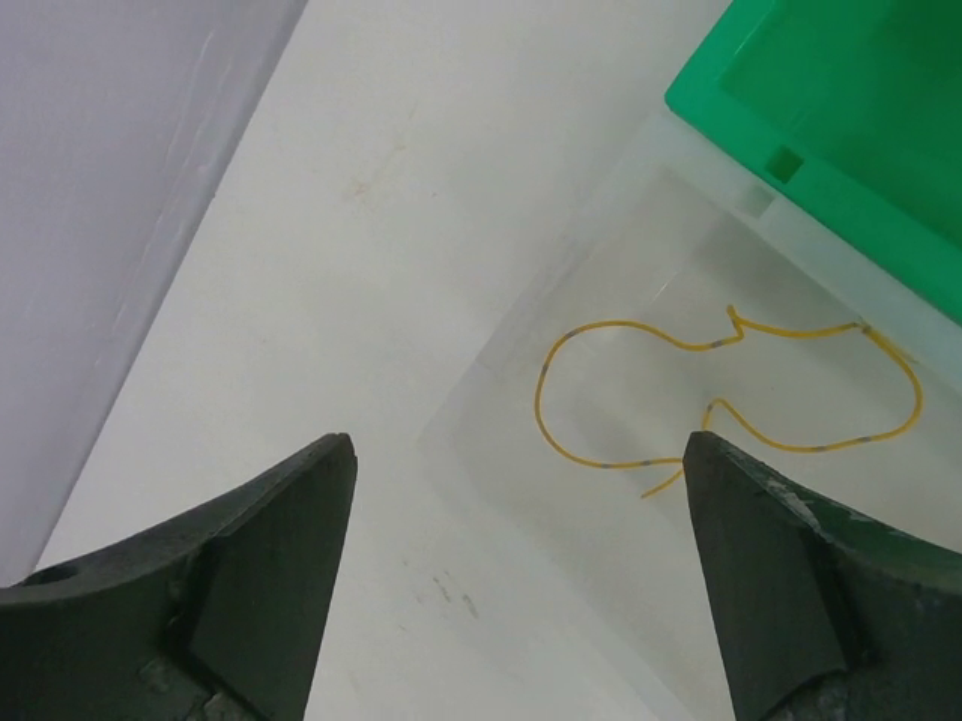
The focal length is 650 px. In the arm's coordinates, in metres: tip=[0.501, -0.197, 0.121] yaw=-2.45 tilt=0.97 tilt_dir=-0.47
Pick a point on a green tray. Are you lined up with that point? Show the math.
Green tray: at (944, 120)
Going straight down, the gripper lands at: (664, 406)
Offset right in the picture ≈ 0.089 m
Offset up in the picture ≈ 0.091 m
Picture right, in the arm's axes = (cos(yaw), sin(yaw)) = (cos(-2.45), sin(-2.45)) = (-0.770, -0.638)
Picture up, in the arm's axes = (-sin(yaw), cos(yaw)) = (0.638, -0.770)
Move = offset right * picture right + offset up * picture up = 0.089 * (-0.770, -0.638) + 0.091 * (0.638, -0.770) = (-0.010, -0.127) m
Goal = tip + move = (0.501, -0.197) + (-0.010, -0.127) = (0.491, -0.324) m
Distance to move = sqrt((-0.010)^2 + (-0.127)^2) = 0.127 m
Lined up (within 0.02 m)? 0.127 >= 0.02, so no
